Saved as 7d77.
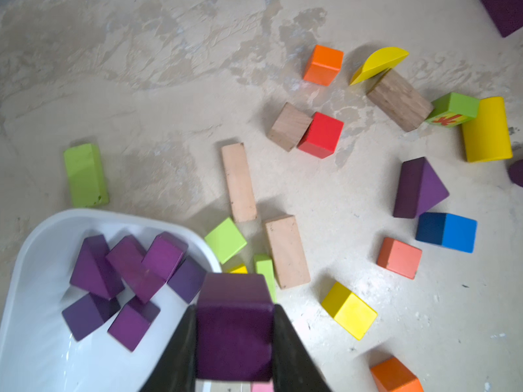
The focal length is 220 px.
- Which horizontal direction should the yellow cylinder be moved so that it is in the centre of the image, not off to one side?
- Left
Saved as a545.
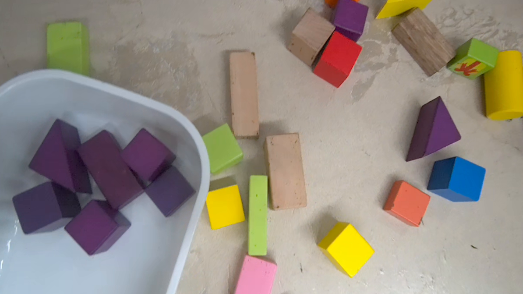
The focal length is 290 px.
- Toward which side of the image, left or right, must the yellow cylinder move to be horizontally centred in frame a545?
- Left
